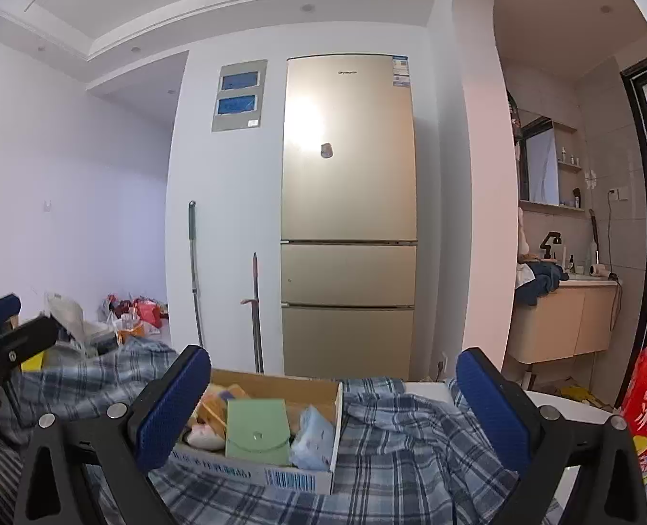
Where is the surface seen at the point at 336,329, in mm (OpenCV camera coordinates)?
(49, 262, 1129)

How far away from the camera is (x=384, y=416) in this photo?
1.193 ft

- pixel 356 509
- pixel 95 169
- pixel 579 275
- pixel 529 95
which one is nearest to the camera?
pixel 356 509

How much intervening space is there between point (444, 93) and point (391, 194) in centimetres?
82.9

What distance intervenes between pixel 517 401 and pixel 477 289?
122.3 centimetres

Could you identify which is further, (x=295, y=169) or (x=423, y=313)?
(x=423, y=313)

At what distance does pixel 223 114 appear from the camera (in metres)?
1.624

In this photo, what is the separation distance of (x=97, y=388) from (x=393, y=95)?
4.225 ft

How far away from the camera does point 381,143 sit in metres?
1.057

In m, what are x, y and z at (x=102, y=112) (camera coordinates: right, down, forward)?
(-2.284, -1.542, 2.085)

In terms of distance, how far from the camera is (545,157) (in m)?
1.460

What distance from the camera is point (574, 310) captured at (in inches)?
41.22

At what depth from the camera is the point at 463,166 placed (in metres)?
1.183

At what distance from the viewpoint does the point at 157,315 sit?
279.0 cm

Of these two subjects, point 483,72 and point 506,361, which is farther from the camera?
point 506,361

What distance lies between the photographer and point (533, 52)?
1.193 metres

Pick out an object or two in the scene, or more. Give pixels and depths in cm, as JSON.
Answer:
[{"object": "pouch", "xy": [258, 432], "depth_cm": 27.8}]

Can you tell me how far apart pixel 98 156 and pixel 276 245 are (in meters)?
2.300
